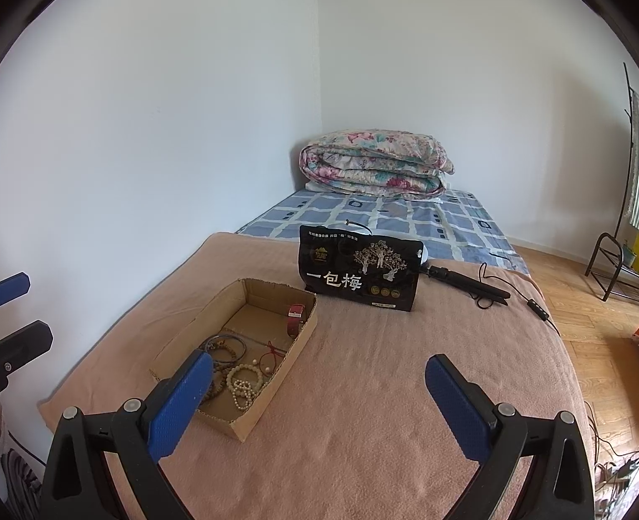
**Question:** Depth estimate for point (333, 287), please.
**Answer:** 510 millimetres from the camera.

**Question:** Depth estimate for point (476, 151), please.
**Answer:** 1326 millimetres from the camera.

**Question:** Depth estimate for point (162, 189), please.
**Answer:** 553 millimetres from the camera.

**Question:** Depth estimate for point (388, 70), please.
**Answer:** 1258 millimetres from the camera.

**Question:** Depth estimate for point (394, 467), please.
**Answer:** 225 millimetres from the camera.

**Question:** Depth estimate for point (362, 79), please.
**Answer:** 1334 millimetres from the camera.

